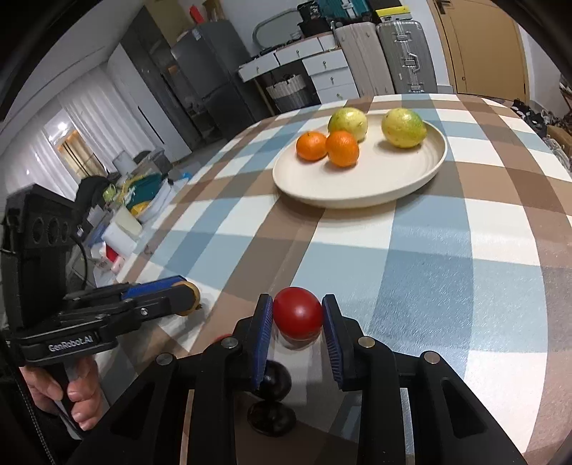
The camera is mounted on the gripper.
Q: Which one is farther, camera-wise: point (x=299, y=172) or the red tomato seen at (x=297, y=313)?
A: point (x=299, y=172)
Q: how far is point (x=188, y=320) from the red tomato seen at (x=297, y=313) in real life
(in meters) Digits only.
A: 0.134
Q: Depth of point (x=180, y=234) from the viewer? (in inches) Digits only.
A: 11.8
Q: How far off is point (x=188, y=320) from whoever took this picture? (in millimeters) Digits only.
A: 186
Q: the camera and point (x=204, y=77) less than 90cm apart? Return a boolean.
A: false
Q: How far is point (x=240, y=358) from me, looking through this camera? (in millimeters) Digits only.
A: 72
